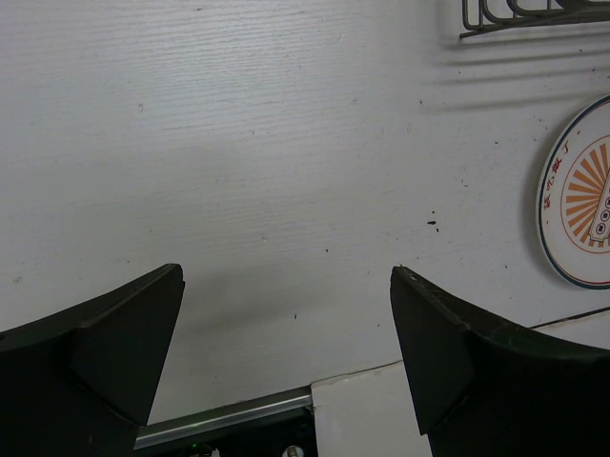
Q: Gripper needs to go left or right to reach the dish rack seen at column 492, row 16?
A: right
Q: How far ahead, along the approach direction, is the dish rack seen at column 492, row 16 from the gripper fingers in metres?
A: 0.232
